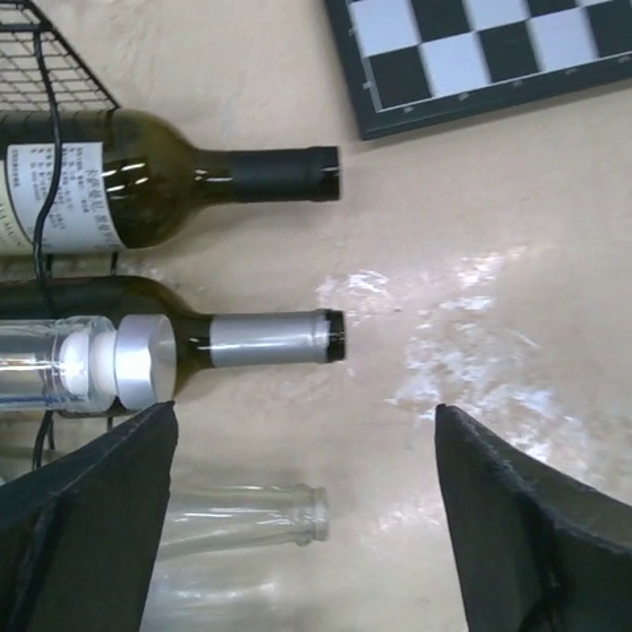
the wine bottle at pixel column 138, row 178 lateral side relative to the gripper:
Left.
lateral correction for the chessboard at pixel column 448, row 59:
Right.
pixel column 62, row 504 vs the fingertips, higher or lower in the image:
Lower.
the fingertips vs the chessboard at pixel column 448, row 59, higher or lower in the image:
Lower.
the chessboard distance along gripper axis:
11 inches.
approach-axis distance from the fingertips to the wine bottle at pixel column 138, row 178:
6 inches.
